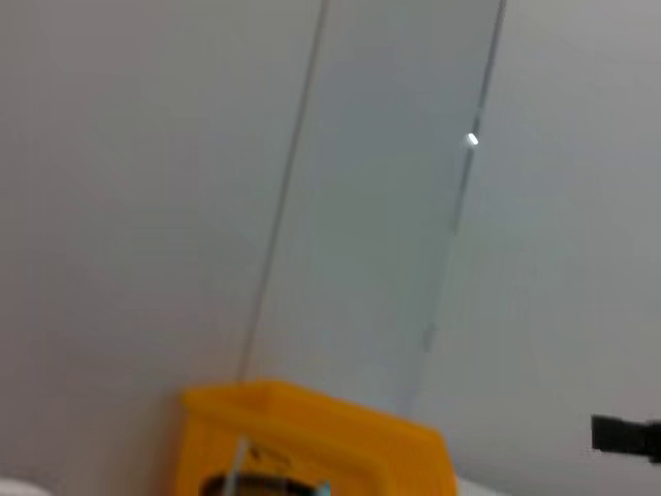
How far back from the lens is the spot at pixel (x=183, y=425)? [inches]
approximately 21.4 inches

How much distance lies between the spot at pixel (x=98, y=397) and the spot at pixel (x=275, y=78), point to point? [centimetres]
approximately 30.6 centimetres

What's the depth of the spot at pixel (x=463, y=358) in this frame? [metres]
approximately 0.885 metres

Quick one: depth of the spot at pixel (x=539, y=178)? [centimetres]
approximately 87.3 centimetres

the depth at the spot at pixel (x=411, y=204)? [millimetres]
approximately 809 millimetres

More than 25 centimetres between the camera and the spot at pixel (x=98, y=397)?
yep

